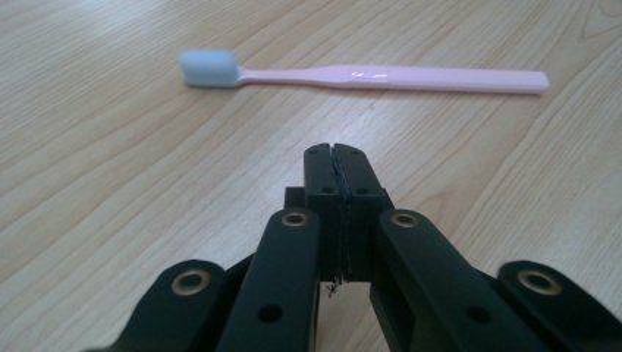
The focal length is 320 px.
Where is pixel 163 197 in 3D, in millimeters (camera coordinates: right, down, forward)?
(-64, 9, 139)

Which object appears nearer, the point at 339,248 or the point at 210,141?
the point at 339,248

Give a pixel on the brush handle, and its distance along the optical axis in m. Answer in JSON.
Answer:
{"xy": [411, 77], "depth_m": 0.164}

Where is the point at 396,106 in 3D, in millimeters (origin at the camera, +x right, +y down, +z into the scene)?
(44, -36, 162)

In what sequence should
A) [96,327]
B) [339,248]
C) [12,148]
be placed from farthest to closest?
1. [12,148]
2. [96,327]
3. [339,248]

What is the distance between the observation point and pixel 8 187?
0.137 m

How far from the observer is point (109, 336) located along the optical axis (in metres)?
0.118

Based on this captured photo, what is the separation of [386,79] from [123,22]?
5.80 inches

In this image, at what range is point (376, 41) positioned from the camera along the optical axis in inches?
6.99

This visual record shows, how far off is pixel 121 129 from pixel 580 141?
225 millimetres

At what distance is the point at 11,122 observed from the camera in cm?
14.9

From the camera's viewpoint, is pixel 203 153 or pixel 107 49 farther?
pixel 107 49

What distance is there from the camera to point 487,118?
0.162 m

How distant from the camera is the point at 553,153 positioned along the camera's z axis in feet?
0.509

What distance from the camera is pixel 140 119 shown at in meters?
0.153

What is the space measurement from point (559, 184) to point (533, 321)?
126mm

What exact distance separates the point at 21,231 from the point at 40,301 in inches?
1.24

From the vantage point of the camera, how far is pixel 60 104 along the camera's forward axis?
154 millimetres
